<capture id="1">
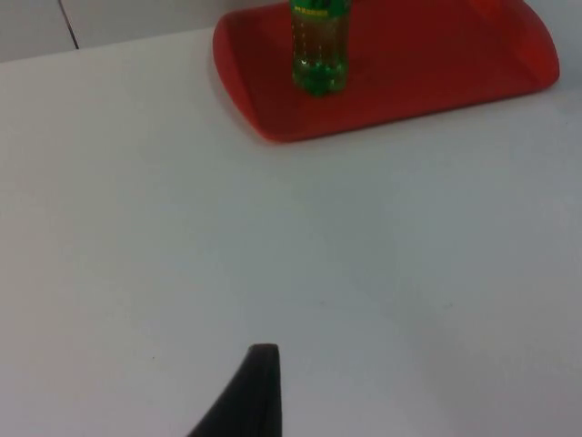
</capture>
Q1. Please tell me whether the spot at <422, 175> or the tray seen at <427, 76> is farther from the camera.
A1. The tray seen at <427, 76>

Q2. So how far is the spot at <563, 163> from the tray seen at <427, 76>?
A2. 0.180 metres

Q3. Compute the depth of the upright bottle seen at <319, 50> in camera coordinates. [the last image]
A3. 0.585 metres

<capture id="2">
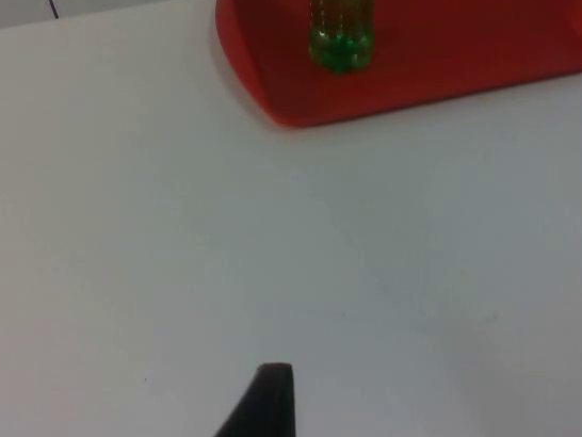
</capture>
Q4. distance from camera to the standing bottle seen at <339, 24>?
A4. 0.591 metres

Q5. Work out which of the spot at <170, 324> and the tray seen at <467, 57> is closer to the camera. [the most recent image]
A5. The spot at <170, 324>

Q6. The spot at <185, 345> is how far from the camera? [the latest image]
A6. 0.448 metres

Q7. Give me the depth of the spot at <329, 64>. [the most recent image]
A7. 0.619 metres

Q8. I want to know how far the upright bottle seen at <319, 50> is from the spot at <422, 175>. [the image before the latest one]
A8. 0.171 metres

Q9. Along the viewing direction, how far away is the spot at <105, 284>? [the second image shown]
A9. 0.485 metres

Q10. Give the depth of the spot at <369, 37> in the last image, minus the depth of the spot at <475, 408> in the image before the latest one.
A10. 0.218 metres

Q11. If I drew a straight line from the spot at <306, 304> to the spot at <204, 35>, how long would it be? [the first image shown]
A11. 0.418 metres

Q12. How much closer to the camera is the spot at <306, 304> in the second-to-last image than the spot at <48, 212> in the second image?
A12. 0.074 metres

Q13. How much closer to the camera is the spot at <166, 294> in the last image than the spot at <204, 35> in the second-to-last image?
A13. 0.236 metres

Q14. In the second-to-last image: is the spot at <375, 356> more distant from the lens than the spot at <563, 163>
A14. No

